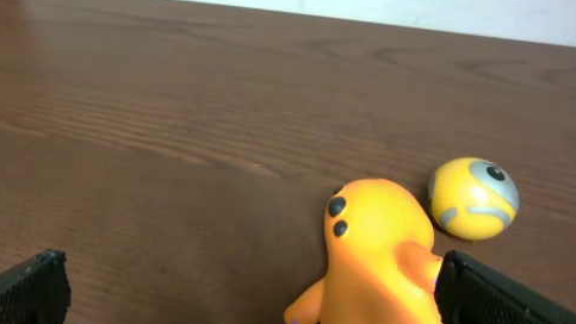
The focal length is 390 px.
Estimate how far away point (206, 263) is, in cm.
26.4
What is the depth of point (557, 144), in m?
0.37
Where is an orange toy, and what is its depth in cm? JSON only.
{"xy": [370, 301], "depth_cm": 18.8}
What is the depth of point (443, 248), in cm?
27.8
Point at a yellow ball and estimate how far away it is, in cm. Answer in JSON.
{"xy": [474, 197], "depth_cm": 25.3}
